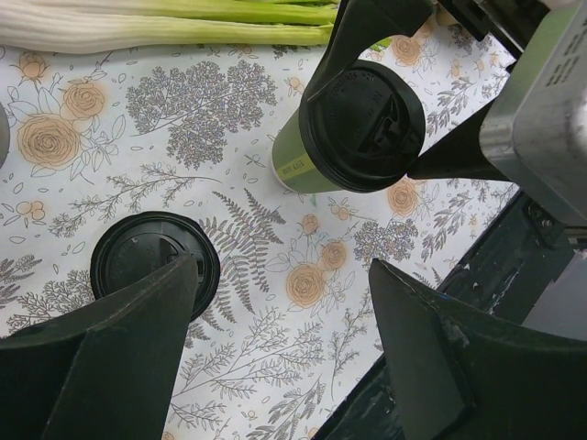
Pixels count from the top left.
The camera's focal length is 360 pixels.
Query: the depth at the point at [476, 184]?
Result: 0.435 m
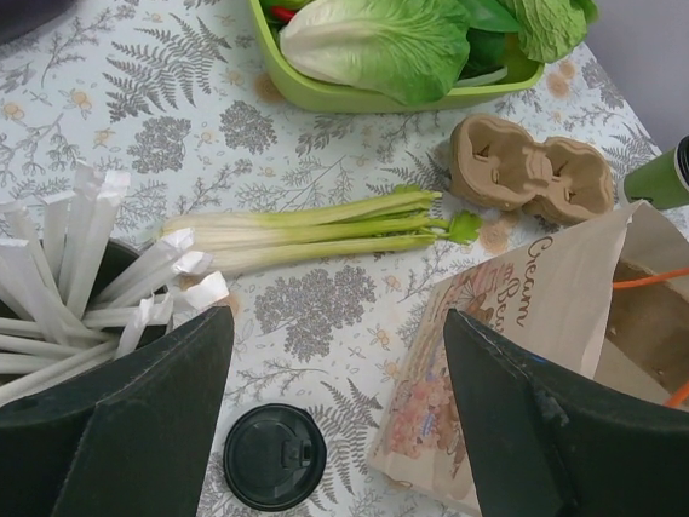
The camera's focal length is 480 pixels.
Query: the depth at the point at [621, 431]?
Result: 0.057 m
